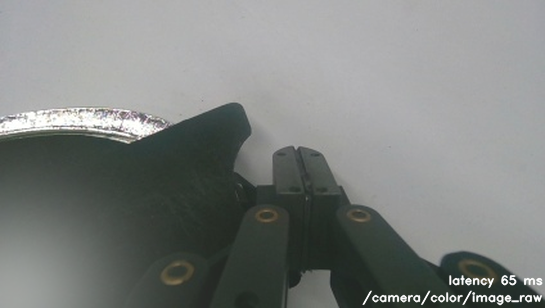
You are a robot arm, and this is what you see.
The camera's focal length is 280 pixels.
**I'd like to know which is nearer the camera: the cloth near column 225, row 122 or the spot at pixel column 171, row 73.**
The cloth near column 225, row 122.

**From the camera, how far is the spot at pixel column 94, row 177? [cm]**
9.1 cm.

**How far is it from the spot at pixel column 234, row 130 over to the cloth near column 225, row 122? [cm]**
0.4 cm.

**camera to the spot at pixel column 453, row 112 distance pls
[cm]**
13.6 cm.

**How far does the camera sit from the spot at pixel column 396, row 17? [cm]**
16.0 cm.

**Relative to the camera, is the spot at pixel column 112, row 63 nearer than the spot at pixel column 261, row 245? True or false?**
False.

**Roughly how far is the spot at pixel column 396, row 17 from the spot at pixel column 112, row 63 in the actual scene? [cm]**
15.6 cm.

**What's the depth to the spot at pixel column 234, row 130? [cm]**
10.1 cm.

